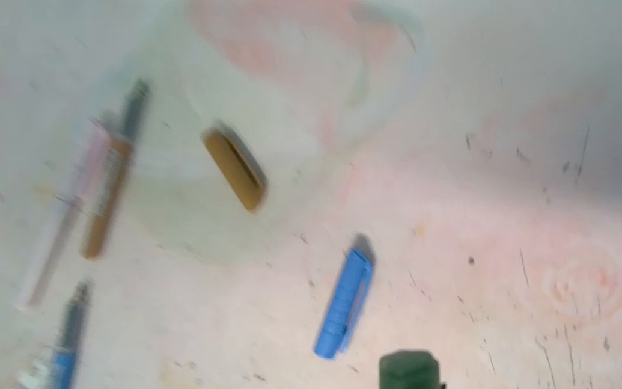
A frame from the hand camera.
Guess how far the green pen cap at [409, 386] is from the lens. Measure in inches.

Approx. 3.0 in.

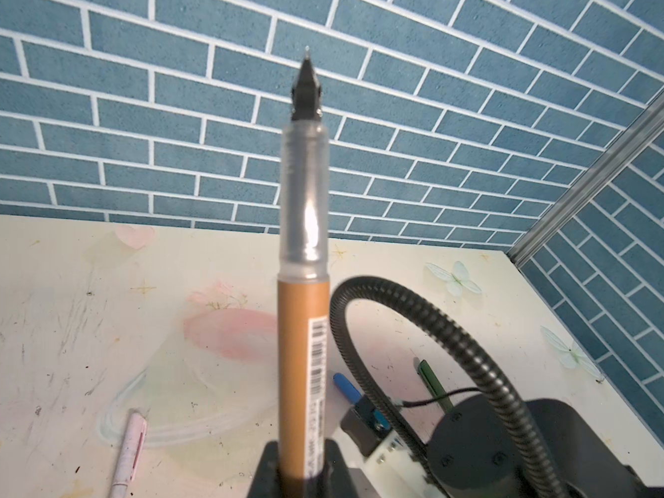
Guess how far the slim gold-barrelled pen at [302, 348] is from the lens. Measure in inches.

Approx. 2.7 in.

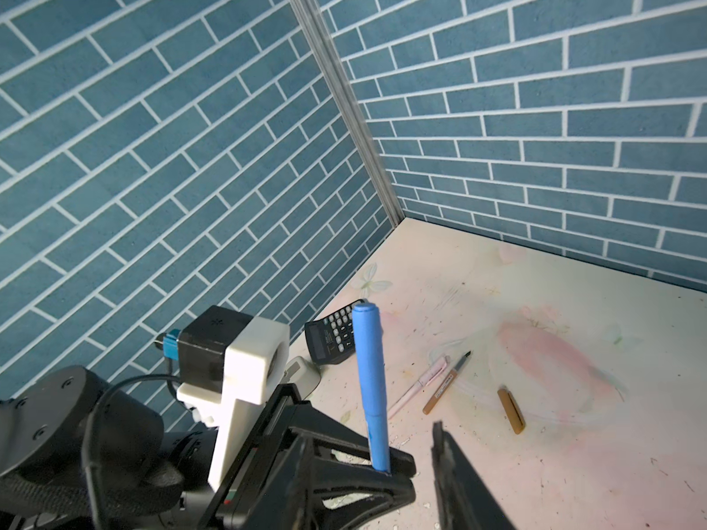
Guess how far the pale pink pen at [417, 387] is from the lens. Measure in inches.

Approx. 19.5 in.

